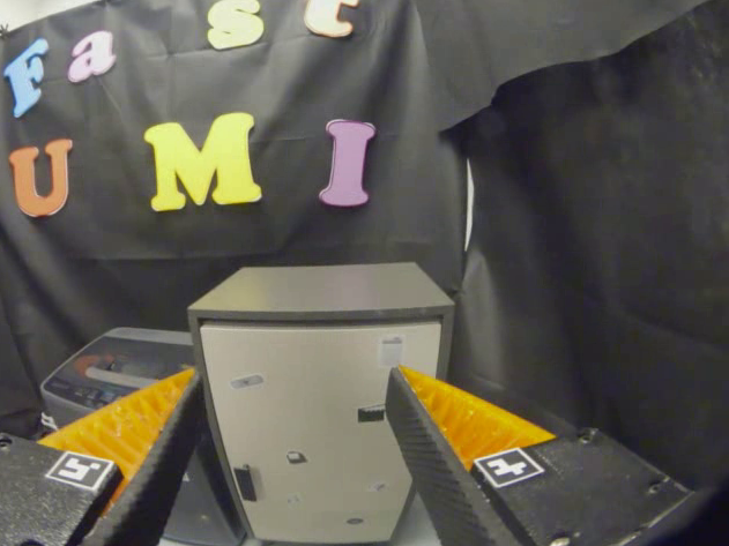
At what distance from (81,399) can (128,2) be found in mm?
1566

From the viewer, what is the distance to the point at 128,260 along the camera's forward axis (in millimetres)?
1042

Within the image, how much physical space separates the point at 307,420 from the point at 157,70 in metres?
1.27

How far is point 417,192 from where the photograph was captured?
118.4cm

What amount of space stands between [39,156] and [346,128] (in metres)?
1.14

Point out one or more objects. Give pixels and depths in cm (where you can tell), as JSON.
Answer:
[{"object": "grey cabinet", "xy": [320, 409], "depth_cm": 61.2}, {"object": "washer", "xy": [120, 369]}]

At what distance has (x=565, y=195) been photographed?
0.75 meters

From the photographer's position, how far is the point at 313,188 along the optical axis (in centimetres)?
112.4

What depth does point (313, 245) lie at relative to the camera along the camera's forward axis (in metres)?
1.16

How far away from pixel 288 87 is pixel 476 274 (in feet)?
3.04

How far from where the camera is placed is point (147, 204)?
1024 mm

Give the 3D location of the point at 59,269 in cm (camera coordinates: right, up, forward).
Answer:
(-106.1, -2.5, 99.1)

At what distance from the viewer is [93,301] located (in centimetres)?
104.0

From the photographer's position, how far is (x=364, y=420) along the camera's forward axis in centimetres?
63.2

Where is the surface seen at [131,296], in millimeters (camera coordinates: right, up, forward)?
(-765, -111, 1065)
